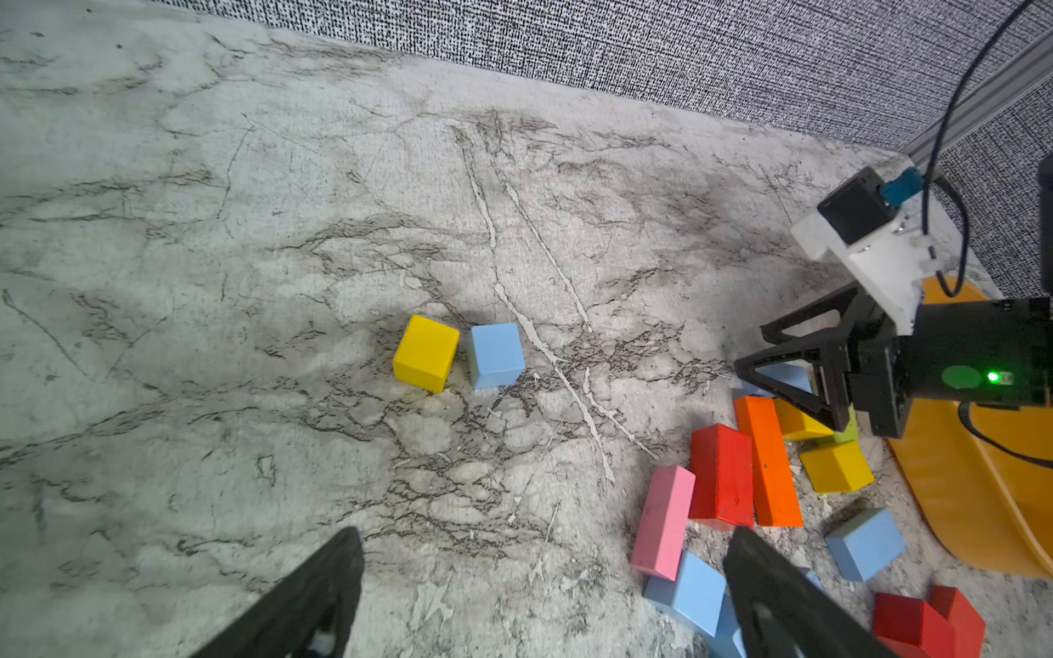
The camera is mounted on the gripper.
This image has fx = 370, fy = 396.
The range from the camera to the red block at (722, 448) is 24.4 centimeters.
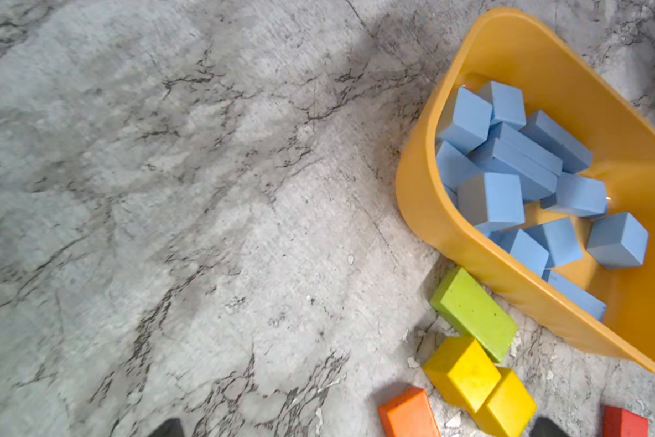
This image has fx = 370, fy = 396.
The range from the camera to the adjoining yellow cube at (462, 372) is 21.6 centimeters.
